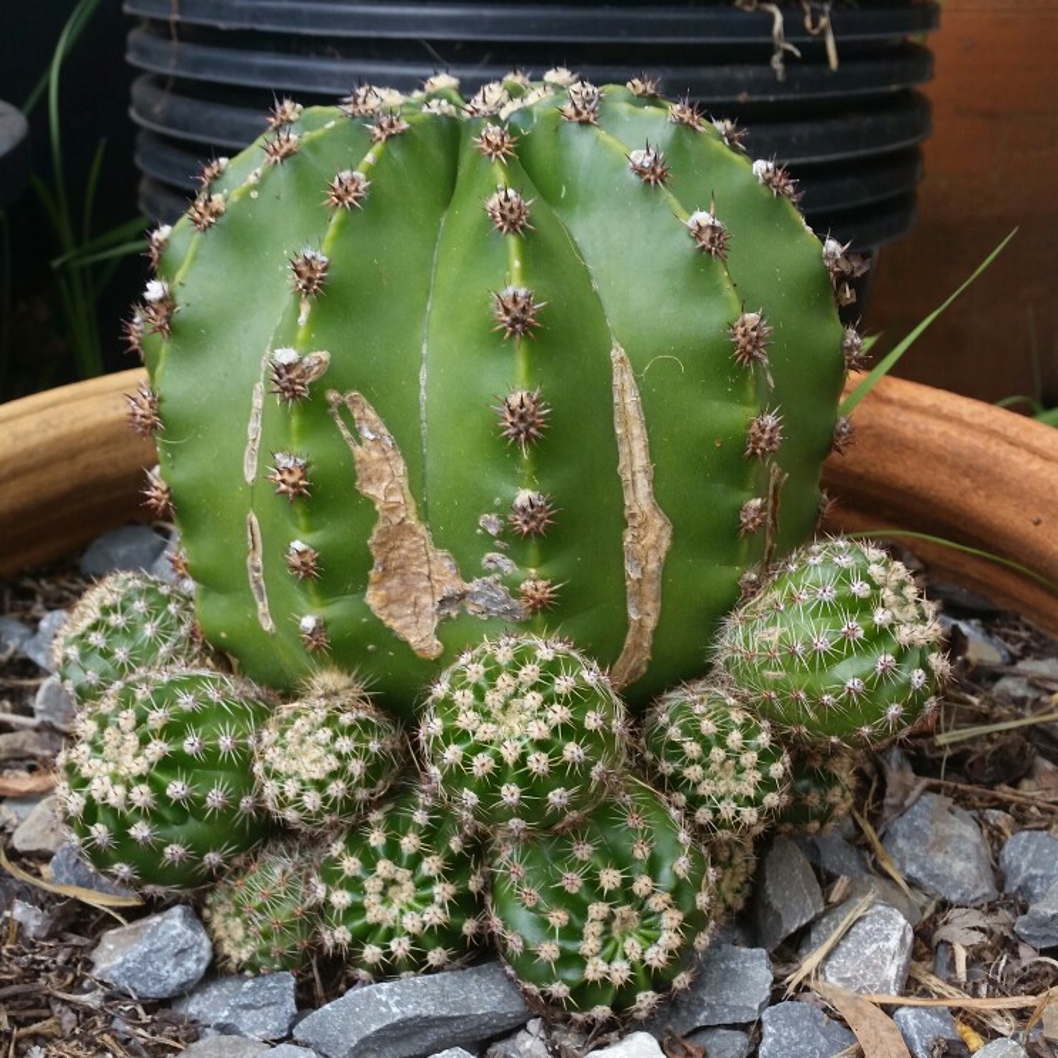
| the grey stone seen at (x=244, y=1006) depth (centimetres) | 37.3 |
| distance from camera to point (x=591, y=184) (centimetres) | 36.8 |
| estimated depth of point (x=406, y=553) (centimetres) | 36.8 |
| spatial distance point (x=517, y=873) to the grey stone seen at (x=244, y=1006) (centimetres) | 6.3 |
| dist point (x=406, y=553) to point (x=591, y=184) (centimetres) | 7.9 |
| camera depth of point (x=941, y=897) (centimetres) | 40.6 |
